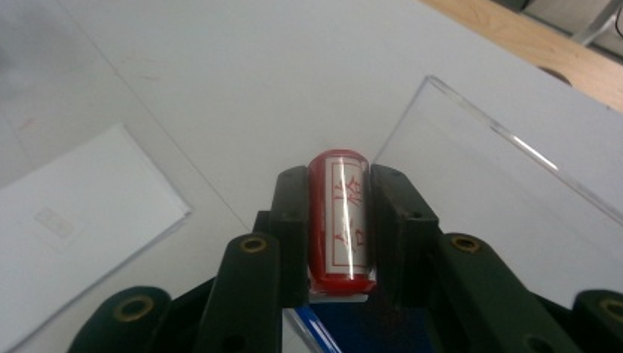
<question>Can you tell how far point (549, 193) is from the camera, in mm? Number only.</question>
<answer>237</answer>
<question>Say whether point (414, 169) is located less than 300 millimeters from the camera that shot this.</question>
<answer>Yes.</answer>
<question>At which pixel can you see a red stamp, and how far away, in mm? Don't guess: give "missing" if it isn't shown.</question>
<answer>(338, 220), 86 millimeters</answer>
